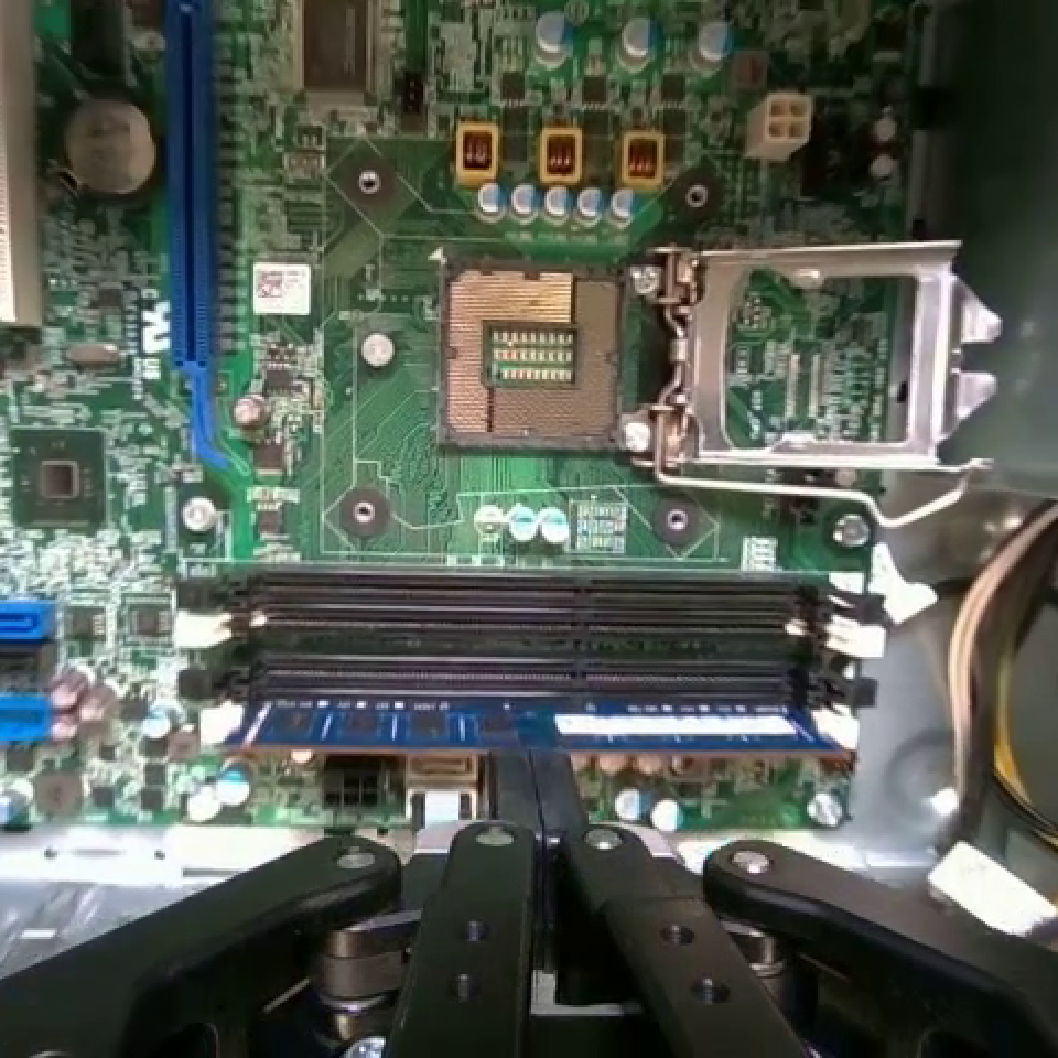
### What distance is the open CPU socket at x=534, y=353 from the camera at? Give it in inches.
8

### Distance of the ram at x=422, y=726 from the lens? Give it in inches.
8

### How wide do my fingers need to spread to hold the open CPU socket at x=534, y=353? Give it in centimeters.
4

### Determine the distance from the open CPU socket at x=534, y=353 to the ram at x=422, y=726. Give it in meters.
0.09

